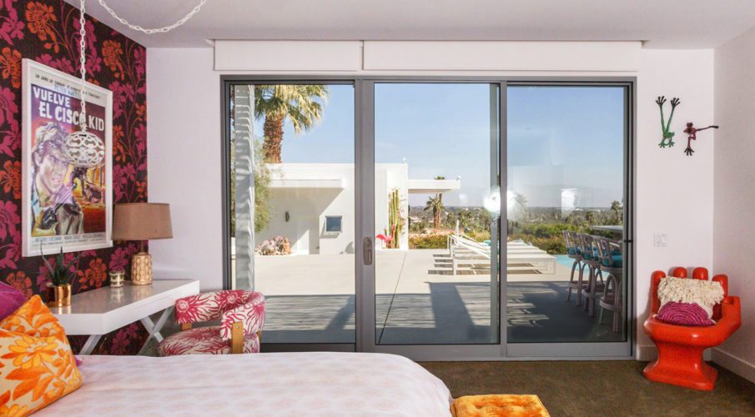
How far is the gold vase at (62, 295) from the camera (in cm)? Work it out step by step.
Edges: (62, 284), (61, 307)
Physical size ≈ 13.0 cm
Size in the image = √((62 - 61)² + (307 - 284)²) = 23 px
Focal length ≈ 460 px
Depth = focal length × physical size / size in the image = 460 × 13.0 / 23 = 260.0 cm
